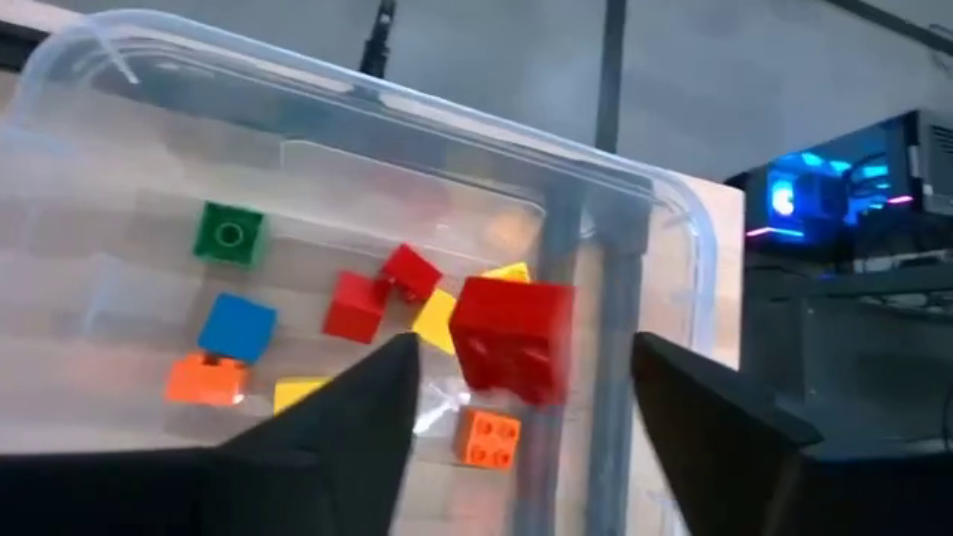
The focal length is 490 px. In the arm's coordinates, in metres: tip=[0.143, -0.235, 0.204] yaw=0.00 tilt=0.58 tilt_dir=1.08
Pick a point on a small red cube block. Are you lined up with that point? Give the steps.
Small red cube block: at (359, 302)
Where the gripper would land: (404, 344)
Offset right in the image ≈ -0.030 m
Offset up in the image ≈ 0.025 m
Image right, in the arm's axes = (cos(yaw), sin(yaw)) = (cos(0.00), sin(0.00)) = (1.000, 0.000)
Image up, in the arm's axes = (-sin(yaw), cos(yaw)) = (0.000, 1.000)
Move = offset right × image right + offset up × image up = -0.030 × (1.000, 0.000) + 0.025 × (0.000, 1.000) = (-0.030, 0.025) m
Goal = tip + move = (0.143, -0.235) + (-0.030, 0.025) = (0.113, -0.210) m
Length of the move = √((-0.030)² + 0.025²) = 0.039 m
Lined up (within 0.02 m)? 0.039 ≥ 0.02, so no
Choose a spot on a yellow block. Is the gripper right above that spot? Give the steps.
Yellow block: at (432, 325)
Where the gripper would land: (404, 344)
Offset right in the image ≈ 0.013 m
Offset up in the image ≈ 0.012 m
Image right, in the arm's axes = (cos(yaw), sin(yaw)) = (cos(0.00), sin(0.00)) = (1.000, 0.000)
Image up, in the arm's axes = (-sin(yaw), cos(yaw)) = (0.000, 1.000)
Move = offset right × image right + offset up × image up = 0.013 × (1.000, 0.000) + 0.012 × (0.000, 1.000) = (0.013, 0.012) m
Goal = tip + move = (0.143, -0.235) + (0.013, 0.012) = (0.156, -0.223) m
Length of the move = √(0.013² + 0.012²) = 0.018 m
Lined up (within 0.02 m)? 0.018 < 0.02, so yes
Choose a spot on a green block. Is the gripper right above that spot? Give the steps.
Green block: at (233, 230)
Where the gripper would land: (404, 344)
Offset right in the image ≈ -0.102 m
Offset up in the image ≈ 0.065 m
Image right, in the arm's axes = (cos(yaw), sin(yaw)) = (cos(0.00), sin(0.00)) = (1.000, 0.000)
Image up, in the arm's axes = (-sin(yaw), cos(yaw)) = (0.000, 1.000)
Move = offset right × image right + offset up × image up = -0.102 × (1.000, 0.000) + 0.065 × (0.000, 1.000) = (-0.102, 0.065) m
Goal = tip + move = (0.143, -0.235) + (-0.102, 0.065) = (0.041, -0.170) m
Length of the move = √((-0.102)² + 0.065²) = 0.121 m
Lined up (within 0.02 m)? 0.121 ≥ 0.02, so no
